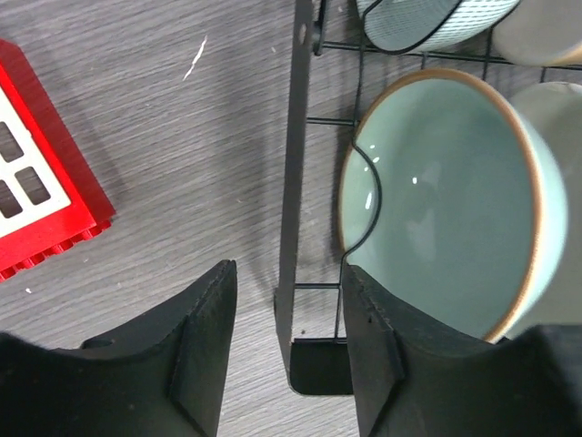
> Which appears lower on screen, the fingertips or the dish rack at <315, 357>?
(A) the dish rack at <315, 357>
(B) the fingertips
(A) the dish rack at <315, 357>
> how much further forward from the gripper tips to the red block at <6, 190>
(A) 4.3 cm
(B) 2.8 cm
(A) 4.3 cm
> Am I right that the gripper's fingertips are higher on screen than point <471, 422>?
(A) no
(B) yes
(B) yes
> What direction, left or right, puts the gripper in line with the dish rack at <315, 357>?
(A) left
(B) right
(B) right
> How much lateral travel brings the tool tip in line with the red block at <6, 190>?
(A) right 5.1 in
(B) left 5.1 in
(B) left 5.1 in
